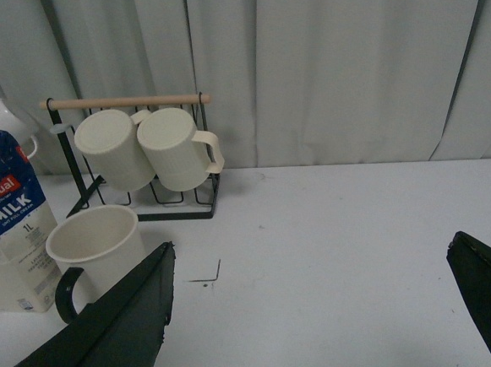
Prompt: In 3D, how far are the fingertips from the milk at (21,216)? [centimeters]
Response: 35.9 centimeters

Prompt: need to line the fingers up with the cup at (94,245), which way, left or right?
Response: left

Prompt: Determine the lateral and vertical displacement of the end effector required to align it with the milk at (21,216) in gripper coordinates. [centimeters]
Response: left 26.5 centimeters, down 14.5 centimeters

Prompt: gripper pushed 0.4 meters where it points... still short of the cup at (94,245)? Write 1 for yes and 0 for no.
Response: 0

